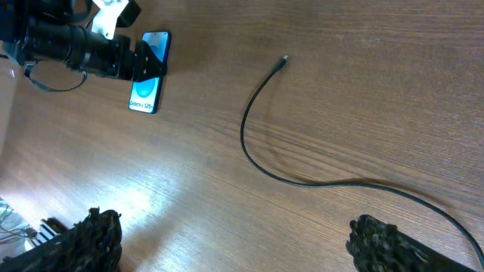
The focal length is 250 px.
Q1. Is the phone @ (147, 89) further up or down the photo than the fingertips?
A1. up

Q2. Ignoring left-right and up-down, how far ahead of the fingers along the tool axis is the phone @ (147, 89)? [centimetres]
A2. 39.5

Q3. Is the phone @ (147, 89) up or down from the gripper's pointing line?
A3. down

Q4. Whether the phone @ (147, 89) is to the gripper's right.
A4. no

